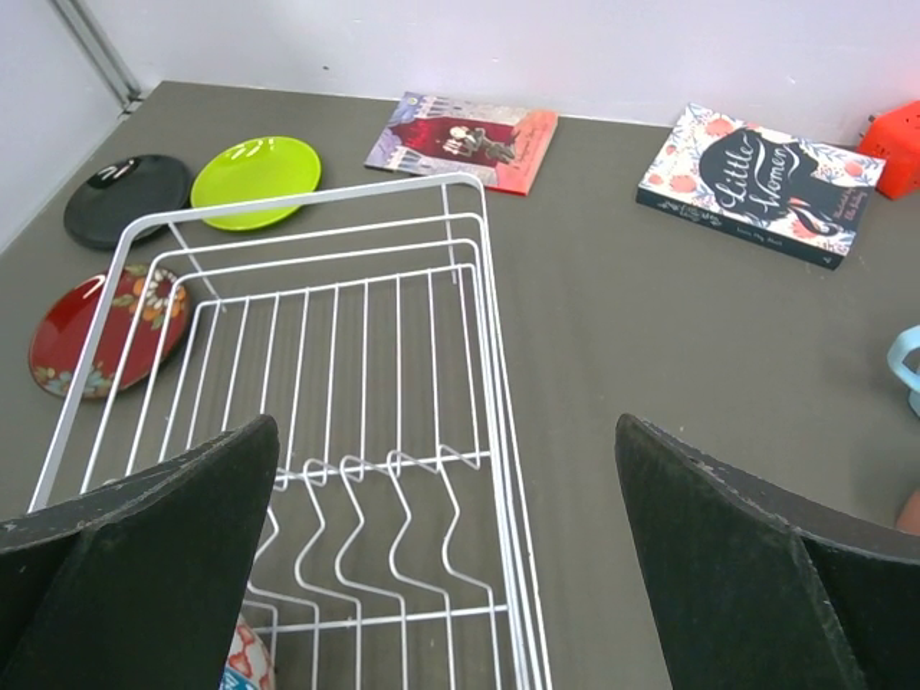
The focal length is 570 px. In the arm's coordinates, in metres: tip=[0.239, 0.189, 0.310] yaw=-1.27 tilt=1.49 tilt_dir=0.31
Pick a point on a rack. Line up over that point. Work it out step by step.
Rack: pixel (355, 334)
Going straight down, the gripper lands at: (500, 623)
Error right in the image ~ -0.125 m
Error up in the image ~ 0.249 m
Image right, in the arm's axes = (cos(yaw), sin(yaw)) = (cos(-1.27), sin(-1.27)) = (0.296, -0.955)
Image up, in the arm's axes = (-sin(yaw), cos(yaw)) = (0.955, 0.296)
Move = error right * image right + error up * image up = -0.125 * (0.296, -0.955) + 0.249 * (0.955, 0.296) = (0.201, 0.193) m
New position = tip + move = (0.239, 0.189) + (0.201, 0.193) = (0.440, 0.382) m
Length of the move = sqrt(0.201**2 + 0.193**2) = 0.279 m
Lined up before the move (within 0.02 m)? 0.279 >= 0.02, so no
